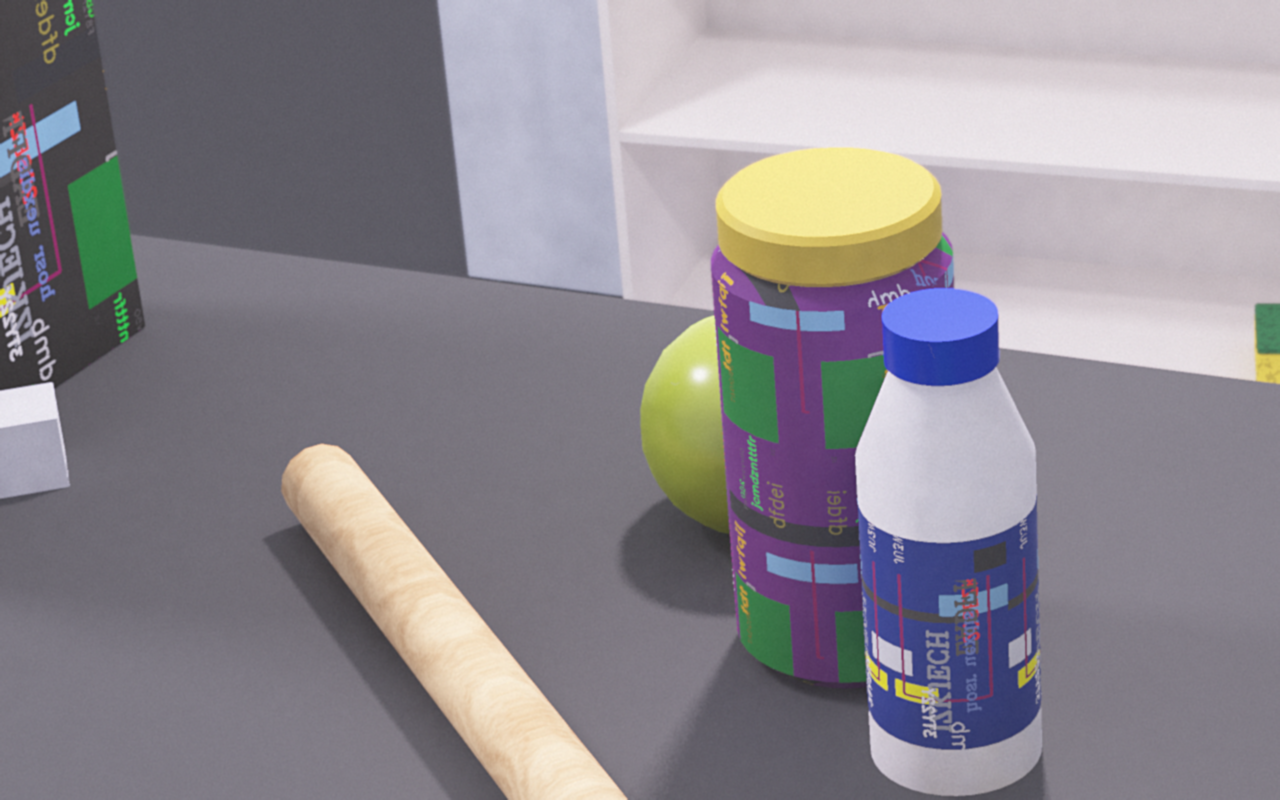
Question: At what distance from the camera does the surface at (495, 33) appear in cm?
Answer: About 279 cm.

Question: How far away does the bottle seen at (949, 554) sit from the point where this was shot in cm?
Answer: About 86 cm.

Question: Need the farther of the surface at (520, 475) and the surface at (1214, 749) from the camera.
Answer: The surface at (520, 475).

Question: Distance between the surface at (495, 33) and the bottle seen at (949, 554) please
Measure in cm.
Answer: About 198 cm.

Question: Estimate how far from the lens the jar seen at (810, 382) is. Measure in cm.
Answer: About 89 cm.

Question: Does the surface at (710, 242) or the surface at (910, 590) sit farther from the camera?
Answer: The surface at (710, 242).

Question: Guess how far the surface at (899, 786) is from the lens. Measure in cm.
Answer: About 90 cm.

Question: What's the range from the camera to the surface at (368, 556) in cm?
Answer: About 99 cm.

